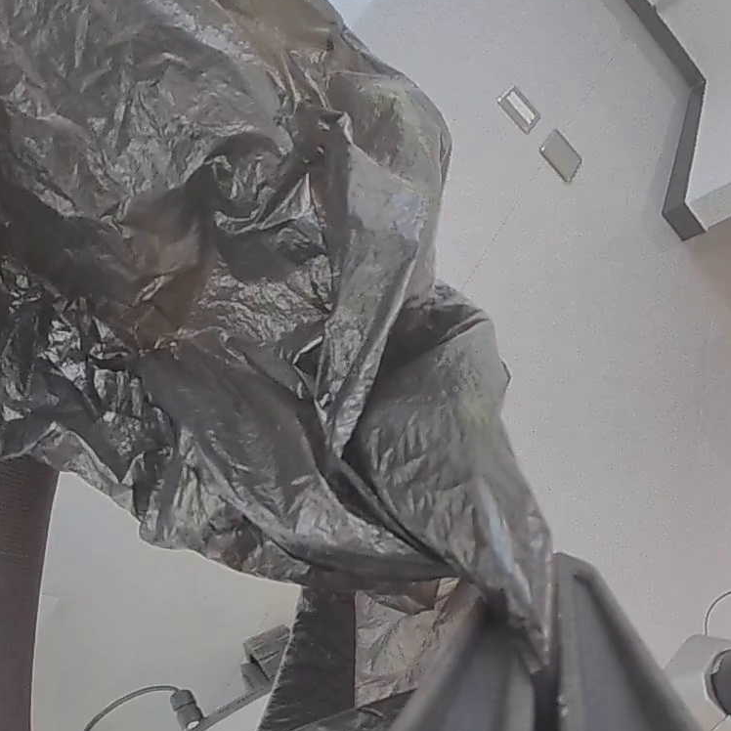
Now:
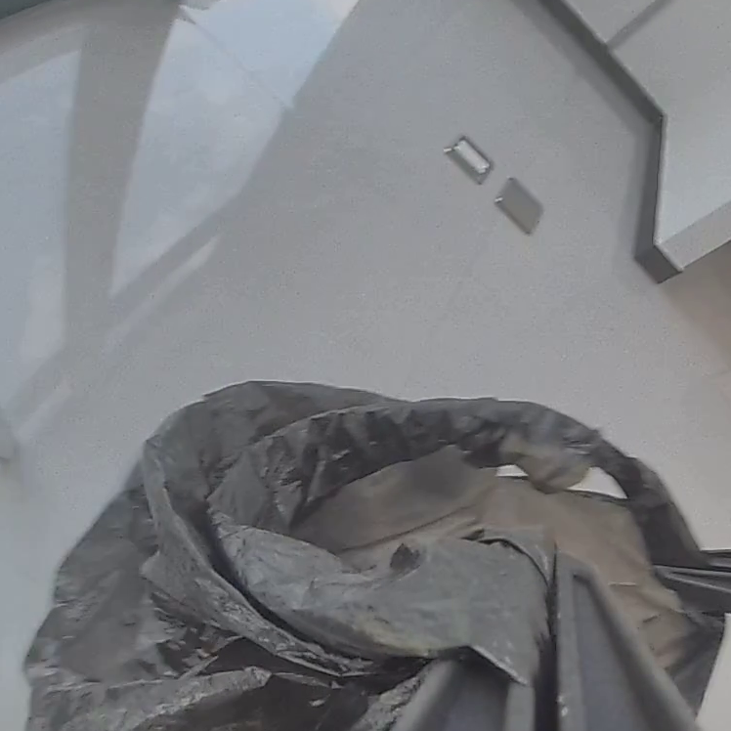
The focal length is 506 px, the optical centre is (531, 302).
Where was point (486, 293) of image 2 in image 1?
[526, 232]
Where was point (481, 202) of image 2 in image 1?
[526, 150]
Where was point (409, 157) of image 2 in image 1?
[465, 104]
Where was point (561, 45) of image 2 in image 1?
[609, 4]
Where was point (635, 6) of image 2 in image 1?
out of view
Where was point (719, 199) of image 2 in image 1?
out of view
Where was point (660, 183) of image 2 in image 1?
[694, 145]
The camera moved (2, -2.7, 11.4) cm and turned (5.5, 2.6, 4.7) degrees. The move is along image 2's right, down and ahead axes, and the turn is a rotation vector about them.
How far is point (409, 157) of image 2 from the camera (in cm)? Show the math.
Same point in image 1: (465, 104)
Lens distortion: too large to triangulate
Estimated depth ≈ 103.6 cm
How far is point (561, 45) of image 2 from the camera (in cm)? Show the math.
Same point in image 1: (609, 4)
Lens distortion: too large to triangulate
Estimated depth ≈ 208.2 cm
